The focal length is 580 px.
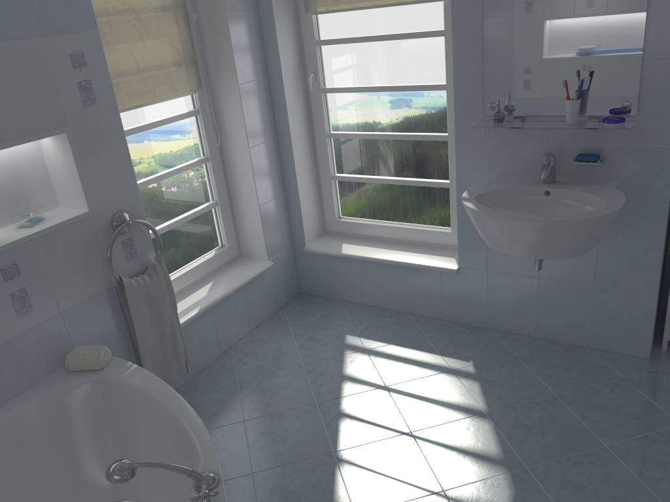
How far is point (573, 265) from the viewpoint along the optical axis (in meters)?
2.70

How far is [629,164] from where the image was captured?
2.41m

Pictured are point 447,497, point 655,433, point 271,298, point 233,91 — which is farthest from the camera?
point 271,298

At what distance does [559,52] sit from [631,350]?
1404 mm

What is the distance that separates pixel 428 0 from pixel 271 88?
957 mm

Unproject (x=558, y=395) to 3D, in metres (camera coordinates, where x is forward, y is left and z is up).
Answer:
(2.52, -0.97, -0.63)

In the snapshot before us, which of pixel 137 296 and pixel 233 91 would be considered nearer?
pixel 137 296

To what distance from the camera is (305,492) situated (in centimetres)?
217

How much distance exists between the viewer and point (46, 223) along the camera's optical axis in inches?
87.8

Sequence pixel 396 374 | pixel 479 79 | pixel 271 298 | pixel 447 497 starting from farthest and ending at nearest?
pixel 271 298, pixel 396 374, pixel 479 79, pixel 447 497

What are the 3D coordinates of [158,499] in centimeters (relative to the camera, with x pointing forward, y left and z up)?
(209, 63, -89)

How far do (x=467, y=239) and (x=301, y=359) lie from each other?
105 centimetres

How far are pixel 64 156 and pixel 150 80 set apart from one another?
0.65 meters

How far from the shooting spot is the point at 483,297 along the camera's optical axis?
9.89ft

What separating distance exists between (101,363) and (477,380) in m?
1.63

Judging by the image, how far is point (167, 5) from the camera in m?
2.75

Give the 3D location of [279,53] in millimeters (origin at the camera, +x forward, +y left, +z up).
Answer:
(3083, 297, 1052)

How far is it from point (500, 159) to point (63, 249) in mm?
1918

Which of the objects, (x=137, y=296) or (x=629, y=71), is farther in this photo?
(x=137, y=296)

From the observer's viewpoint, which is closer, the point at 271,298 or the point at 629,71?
the point at 629,71

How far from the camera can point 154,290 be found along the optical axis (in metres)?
2.58

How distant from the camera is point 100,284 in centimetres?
242

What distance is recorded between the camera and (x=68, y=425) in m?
2.20
